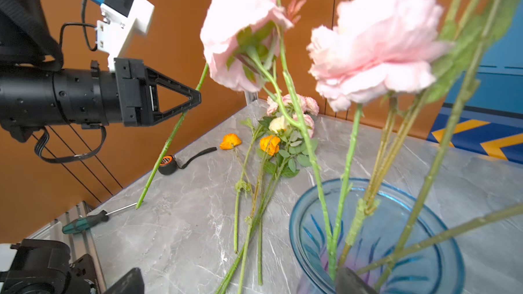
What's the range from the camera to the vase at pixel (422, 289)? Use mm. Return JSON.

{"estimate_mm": 120}

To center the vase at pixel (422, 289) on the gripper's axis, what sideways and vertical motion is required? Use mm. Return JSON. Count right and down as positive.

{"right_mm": 114, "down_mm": 30}

